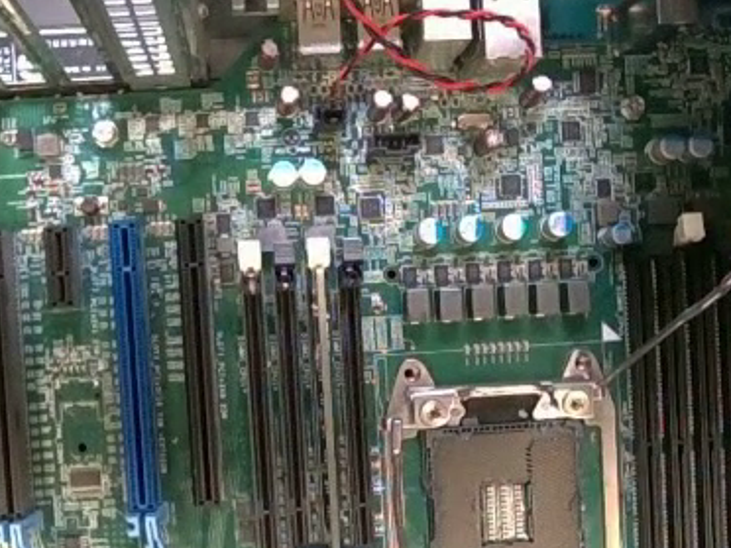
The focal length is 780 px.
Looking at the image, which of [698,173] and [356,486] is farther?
[698,173]

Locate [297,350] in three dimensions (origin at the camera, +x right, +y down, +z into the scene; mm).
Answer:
(-22, 24, 244)

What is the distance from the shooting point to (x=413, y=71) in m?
0.258

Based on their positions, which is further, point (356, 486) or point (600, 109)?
point (600, 109)

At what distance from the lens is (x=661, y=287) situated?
26.4 cm

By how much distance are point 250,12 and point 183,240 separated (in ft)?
0.227

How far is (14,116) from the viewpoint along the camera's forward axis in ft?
0.792

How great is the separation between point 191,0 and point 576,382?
0.164 meters

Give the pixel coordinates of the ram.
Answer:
(331, 470)

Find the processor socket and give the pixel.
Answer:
(506,503)

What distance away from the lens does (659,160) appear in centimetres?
26.9

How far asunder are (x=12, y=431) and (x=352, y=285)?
11.6cm

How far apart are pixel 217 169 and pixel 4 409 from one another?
0.102 meters

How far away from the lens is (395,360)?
0.253m

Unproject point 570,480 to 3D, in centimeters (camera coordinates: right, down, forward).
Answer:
(6.7, 6.8, 25.6)

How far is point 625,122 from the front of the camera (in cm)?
27.0

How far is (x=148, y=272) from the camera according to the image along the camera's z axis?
24.4 centimetres

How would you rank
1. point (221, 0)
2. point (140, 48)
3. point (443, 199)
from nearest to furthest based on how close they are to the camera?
point (140, 48) → point (221, 0) → point (443, 199)

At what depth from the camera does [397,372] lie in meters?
0.252
